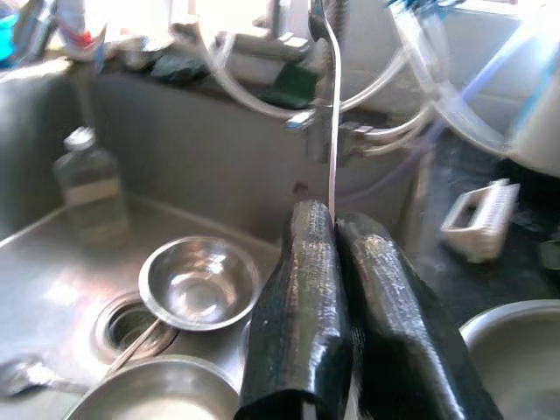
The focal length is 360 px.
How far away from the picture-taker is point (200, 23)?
0.418m

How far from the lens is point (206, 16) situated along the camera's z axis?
419mm

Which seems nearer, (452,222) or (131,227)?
(452,222)

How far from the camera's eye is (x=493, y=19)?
34.2cm

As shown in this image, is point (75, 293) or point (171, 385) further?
point (75, 293)

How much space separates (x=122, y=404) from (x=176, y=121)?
356mm

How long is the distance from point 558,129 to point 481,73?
11.0 cm

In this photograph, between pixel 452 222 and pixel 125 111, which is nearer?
pixel 452 222

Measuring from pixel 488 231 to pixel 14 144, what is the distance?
1.867 ft

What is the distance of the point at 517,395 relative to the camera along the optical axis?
15.0 centimetres

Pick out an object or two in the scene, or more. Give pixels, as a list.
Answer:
- thin metal utensil handle (334, 140)

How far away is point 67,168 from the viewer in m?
0.468

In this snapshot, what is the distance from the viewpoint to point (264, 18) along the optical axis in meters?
0.425

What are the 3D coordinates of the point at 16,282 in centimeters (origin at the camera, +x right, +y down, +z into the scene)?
(-36.1, 10.0, 46.5)

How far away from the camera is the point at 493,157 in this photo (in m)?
0.344

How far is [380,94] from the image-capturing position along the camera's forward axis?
406 millimetres

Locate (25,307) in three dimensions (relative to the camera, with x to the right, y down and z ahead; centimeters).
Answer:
(-32.8, 12.7, 43.9)

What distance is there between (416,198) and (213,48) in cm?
29.7
